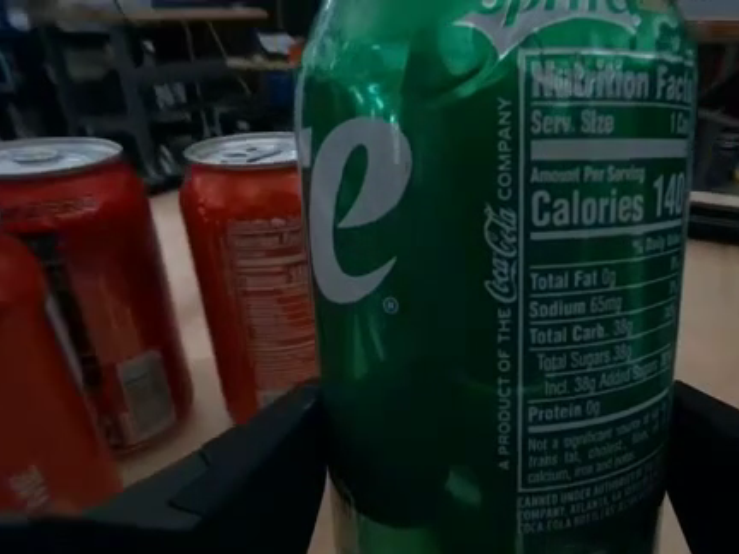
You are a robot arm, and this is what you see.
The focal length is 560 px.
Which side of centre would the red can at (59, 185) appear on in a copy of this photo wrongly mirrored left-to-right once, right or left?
Right.
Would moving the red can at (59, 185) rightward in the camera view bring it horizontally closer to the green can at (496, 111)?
Yes.
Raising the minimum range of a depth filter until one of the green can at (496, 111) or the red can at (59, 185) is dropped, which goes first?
The green can.
